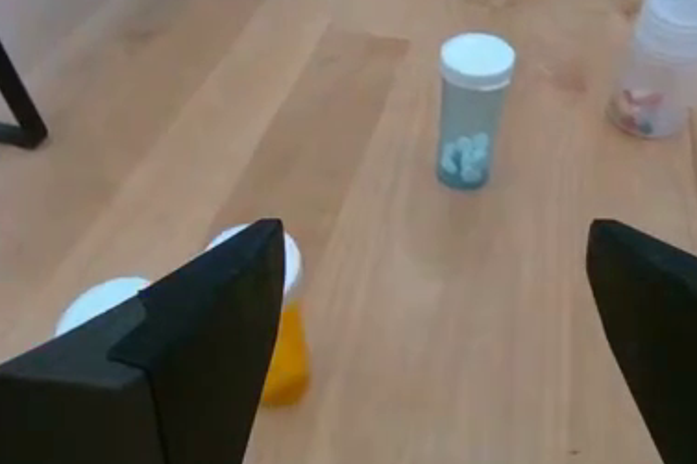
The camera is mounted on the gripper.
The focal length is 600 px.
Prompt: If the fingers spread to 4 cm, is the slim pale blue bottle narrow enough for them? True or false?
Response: true

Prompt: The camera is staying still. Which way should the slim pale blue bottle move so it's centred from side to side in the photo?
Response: left

